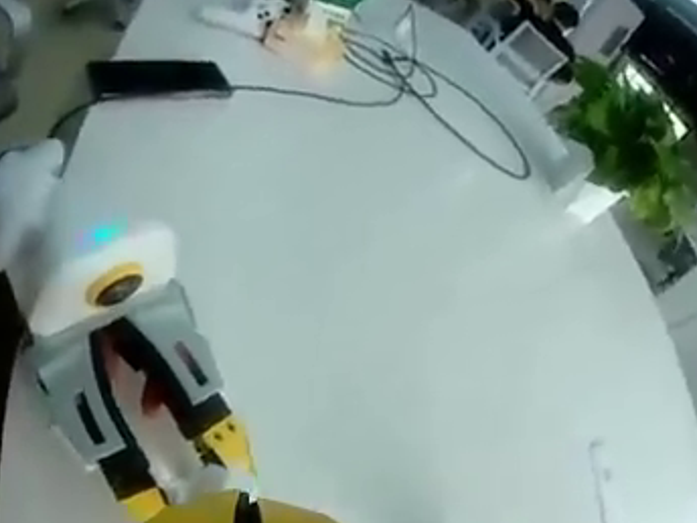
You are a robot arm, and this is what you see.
For this image, determine the depth of the point at (x=430, y=341). Measure in centimetres. A rough figure will do. Don't use digits. Answer: thirty-nine centimetres
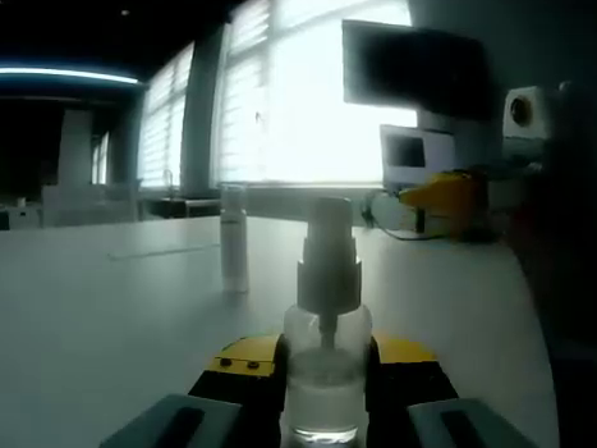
For this image, determine the depth of the point at (x=381, y=87). Measure in centimetres. A rough figure will do. Don't use digits. Answer: eighty-two centimetres
